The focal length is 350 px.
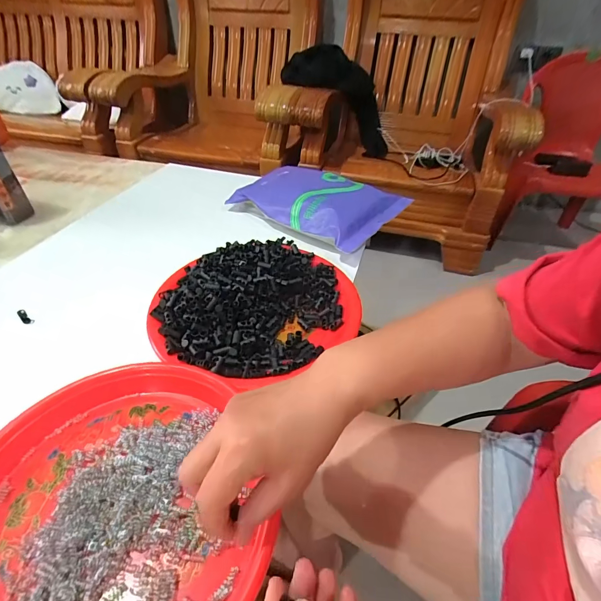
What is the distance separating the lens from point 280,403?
23.4 cm

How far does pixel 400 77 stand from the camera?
1.425m

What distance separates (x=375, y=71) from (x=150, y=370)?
1542mm

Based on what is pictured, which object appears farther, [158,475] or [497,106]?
[497,106]

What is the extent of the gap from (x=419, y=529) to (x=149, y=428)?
0.919 feet

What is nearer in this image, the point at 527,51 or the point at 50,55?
the point at 527,51

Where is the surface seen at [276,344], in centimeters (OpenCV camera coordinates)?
(-2.8, 5.2, 41.9)

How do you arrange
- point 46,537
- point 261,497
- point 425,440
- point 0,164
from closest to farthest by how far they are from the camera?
point 261,497, point 46,537, point 425,440, point 0,164

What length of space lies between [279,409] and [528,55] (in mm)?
1868

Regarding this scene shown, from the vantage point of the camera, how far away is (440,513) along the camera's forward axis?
13.62 inches

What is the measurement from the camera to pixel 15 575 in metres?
0.255

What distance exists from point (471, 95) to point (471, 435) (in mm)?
1553

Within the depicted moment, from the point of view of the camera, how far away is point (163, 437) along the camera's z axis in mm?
329

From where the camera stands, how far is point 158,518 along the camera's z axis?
11.06 inches

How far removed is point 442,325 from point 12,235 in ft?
2.545

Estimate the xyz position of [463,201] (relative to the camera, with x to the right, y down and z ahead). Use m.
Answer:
(0.567, -0.343, 1.230)

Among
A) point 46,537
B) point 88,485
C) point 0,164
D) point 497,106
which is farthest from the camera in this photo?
point 497,106

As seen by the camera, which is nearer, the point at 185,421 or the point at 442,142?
the point at 185,421

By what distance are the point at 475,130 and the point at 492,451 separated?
129.1 centimetres

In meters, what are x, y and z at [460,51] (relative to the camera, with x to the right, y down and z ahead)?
(0.567, -0.882, 1.251)

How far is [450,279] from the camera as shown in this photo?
4.776ft

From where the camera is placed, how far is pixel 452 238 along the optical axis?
4.204 ft

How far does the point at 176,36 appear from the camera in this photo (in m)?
1.651
